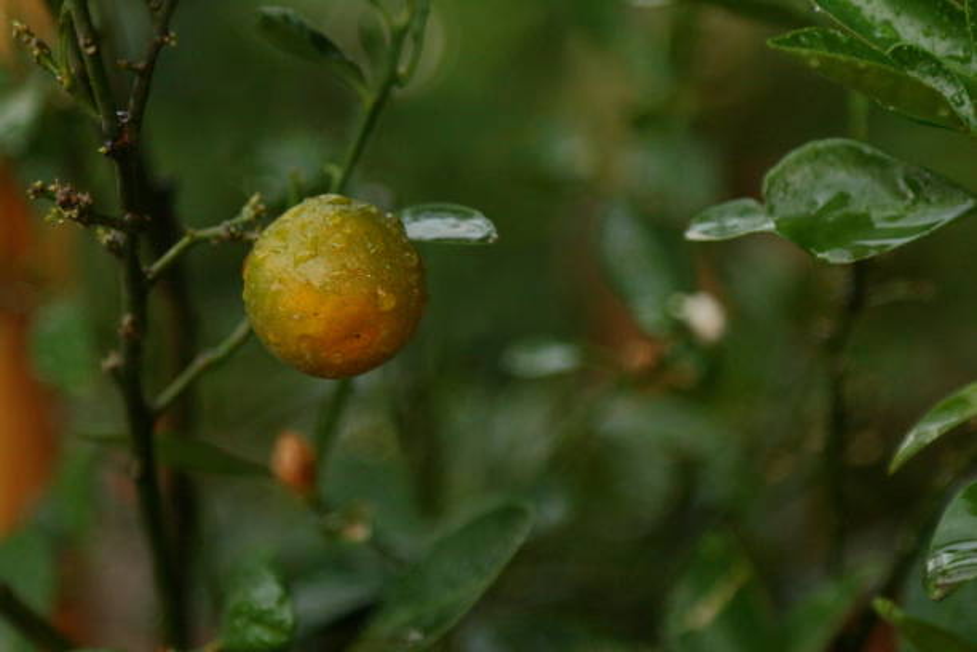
[request] The unripe tangerine at (334, 286): how wide?
[1] 1.4 inches [2] 3.7 inches [3] 0.9 inches [4] 2.3 inches
[reply] 1
[request] Please identify which of the thin twig at (840, 411) and the green leaf at (869, 74) is nearest the camera.
[1] the thin twig [2] the green leaf
[reply] 2
[request] Find the depth of the flower bud at (294, 464).
[1] 39.5 inches [2] 19.6 inches [3] 9.7 inches
[reply] 2
[request] Guess how far the unripe tangerine at (334, 286) is from the lens.
[1] 7.4 inches [2] 14.6 inches
[reply] 2
